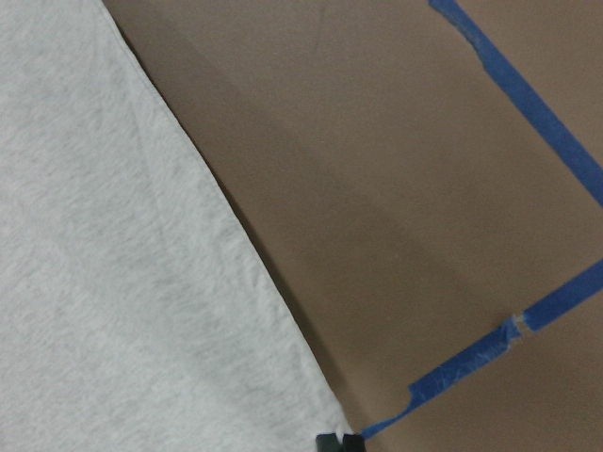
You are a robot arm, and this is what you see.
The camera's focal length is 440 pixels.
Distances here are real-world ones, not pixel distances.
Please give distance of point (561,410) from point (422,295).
7.4 cm
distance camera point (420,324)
20.0 cm
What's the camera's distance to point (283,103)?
22.0 cm
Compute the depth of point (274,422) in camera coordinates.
20.0 cm
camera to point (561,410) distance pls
18.6 cm
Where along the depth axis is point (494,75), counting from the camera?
19.9 cm
